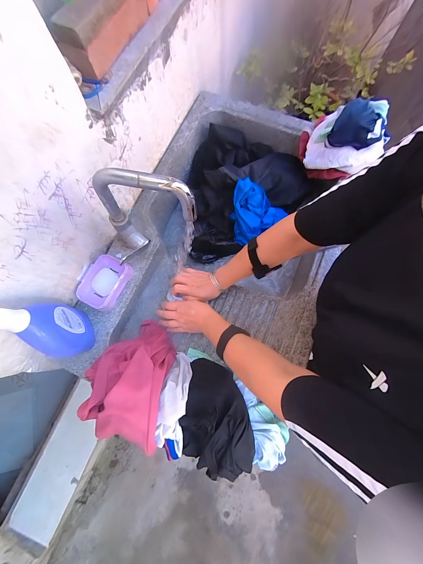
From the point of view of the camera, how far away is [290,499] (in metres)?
1.109

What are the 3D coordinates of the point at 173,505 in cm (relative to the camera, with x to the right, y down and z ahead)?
(-18.7, 110.7, 108.5)

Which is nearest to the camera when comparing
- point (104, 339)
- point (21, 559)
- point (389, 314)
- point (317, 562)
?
point (389, 314)

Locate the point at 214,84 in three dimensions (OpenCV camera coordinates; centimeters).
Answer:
(1.1, -70.2, 77.9)

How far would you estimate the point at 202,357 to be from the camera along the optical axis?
52.8cm

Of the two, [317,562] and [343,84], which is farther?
[317,562]

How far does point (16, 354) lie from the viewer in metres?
0.426

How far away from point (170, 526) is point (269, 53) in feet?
6.914

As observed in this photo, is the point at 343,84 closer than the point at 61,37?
No

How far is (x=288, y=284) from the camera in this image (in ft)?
2.344

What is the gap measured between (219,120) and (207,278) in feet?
1.715

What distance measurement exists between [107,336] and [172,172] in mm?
489

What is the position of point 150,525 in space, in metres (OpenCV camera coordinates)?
(-0.295, 1.184, 1.064)

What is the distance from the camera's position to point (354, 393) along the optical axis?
0.767ft

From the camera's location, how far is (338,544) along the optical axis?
41.91 inches

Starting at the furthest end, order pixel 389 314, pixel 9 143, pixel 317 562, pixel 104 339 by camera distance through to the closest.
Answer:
pixel 317 562
pixel 104 339
pixel 9 143
pixel 389 314

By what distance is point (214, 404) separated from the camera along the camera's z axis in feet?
1.303

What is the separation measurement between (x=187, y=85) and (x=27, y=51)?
1.554ft

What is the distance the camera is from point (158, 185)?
13.36 inches

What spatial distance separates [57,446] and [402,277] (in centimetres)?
143.3

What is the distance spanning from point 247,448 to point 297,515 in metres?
1.126

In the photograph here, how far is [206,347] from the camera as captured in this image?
543 millimetres

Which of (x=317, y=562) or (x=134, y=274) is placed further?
(x=317, y=562)
